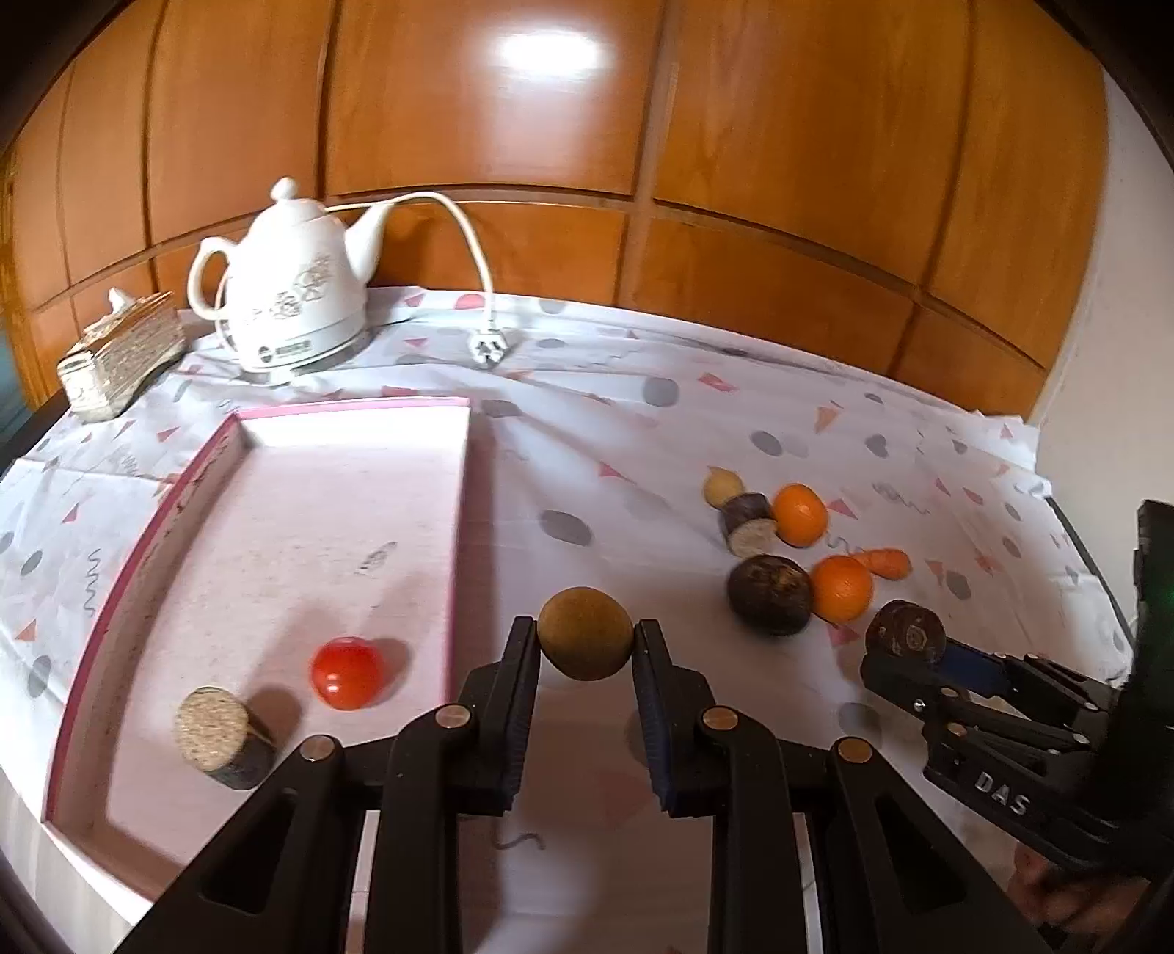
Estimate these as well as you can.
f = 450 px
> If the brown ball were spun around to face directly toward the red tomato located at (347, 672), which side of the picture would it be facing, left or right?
left
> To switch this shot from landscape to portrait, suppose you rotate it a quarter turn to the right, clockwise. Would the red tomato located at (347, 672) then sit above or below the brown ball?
above
